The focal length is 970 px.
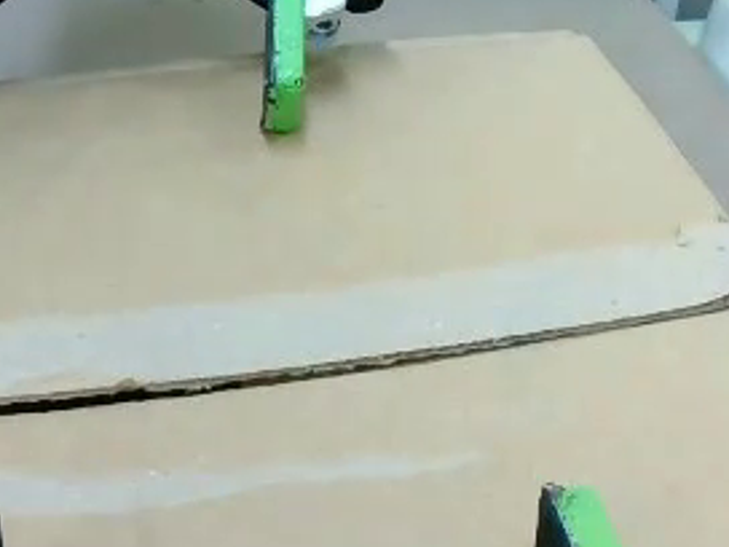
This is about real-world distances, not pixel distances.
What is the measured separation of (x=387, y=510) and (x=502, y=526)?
0.068 ft

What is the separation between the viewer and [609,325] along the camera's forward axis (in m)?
0.200

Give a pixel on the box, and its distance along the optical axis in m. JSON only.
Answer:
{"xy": [140, 250], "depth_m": 0.211}

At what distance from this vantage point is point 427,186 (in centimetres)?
23.2

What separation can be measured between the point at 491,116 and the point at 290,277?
0.082 meters

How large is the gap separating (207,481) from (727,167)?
334mm

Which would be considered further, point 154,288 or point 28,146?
point 28,146

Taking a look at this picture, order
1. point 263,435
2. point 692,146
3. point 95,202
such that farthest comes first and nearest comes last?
point 692,146 > point 95,202 > point 263,435

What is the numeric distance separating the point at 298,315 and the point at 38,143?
0.300ft

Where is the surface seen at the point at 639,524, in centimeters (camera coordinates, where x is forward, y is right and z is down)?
(15.4, 4.6, 4.1)

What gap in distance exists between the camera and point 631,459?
17.1 cm

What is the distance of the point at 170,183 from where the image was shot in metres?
0.229

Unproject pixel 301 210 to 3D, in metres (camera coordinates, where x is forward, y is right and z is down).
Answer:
(0.224, -0.014, -0.014)

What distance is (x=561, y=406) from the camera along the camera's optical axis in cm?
18.3

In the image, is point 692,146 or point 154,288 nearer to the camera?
point 154,288

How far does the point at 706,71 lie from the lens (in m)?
0.488

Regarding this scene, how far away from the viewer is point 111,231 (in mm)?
215

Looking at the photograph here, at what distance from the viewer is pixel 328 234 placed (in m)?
0.217
